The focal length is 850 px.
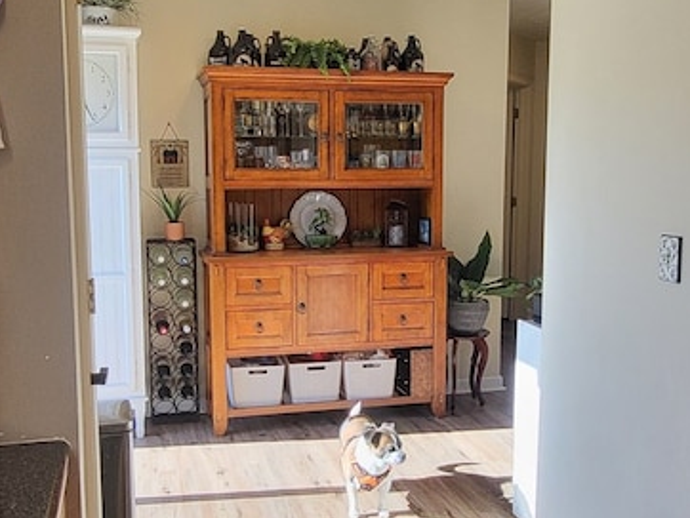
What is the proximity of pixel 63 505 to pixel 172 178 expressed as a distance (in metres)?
3.30

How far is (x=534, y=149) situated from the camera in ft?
23.0

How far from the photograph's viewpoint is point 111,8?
14.2 ft

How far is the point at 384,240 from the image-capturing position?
4963mm

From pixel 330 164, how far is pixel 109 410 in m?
2.29

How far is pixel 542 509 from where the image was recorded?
2931 millimetres

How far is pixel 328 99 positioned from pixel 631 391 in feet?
8.59

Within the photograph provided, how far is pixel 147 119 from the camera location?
4.64 m

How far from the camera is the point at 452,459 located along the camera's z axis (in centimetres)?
403

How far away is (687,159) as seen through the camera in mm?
2137

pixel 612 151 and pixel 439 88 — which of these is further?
pixel 439 88

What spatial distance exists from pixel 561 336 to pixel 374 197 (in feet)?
7.81

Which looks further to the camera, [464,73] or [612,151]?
[464,73]

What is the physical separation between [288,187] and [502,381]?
6.26 ft

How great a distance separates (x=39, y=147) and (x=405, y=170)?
3.29 m

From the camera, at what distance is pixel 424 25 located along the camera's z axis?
4.96m

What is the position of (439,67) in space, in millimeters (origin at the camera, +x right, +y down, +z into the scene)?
(553, -1120, 4996)

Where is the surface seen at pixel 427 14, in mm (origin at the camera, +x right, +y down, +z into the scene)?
(481, -1418, 4956)

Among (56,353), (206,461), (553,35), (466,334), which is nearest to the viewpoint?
(56,353)

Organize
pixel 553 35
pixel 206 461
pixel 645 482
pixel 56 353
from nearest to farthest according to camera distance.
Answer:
pixel 56 353, pixel 645 482, pixel 553 35, pixel 206 461

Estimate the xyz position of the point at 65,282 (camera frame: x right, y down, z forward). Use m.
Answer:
(-0.51, 0.04, 1.55)

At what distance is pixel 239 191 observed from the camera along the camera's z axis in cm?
479

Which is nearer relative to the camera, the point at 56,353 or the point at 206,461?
the point at 56,353
